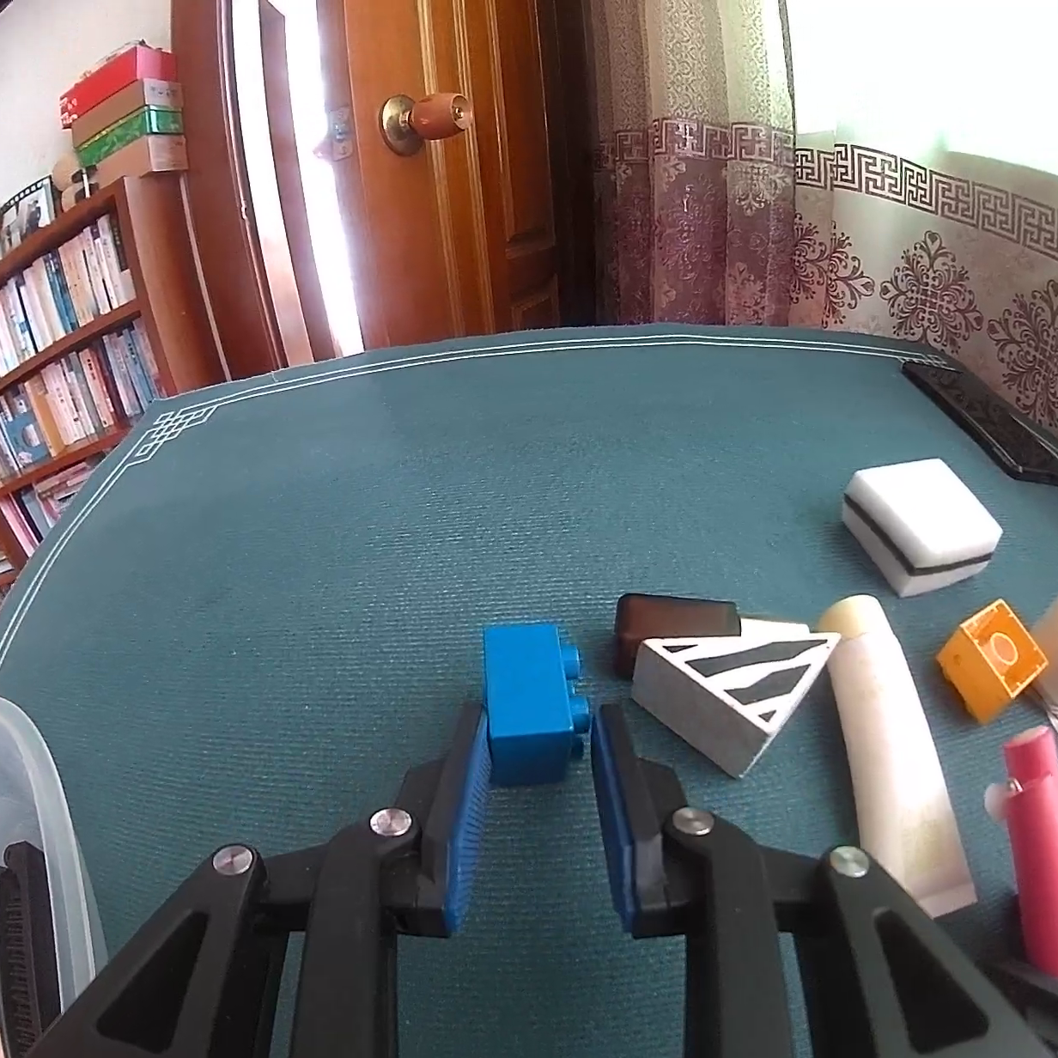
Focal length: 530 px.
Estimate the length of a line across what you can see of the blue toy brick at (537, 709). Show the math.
Physical span ≈ 4.1 cm
Edges: (530, 624), (544, 782)
Span in the image = sqrt((544 - 530)^2 + (782 - 624)^2) = 159 px
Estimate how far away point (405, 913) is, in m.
0.066
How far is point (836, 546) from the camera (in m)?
0.191
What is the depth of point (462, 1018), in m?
0.091
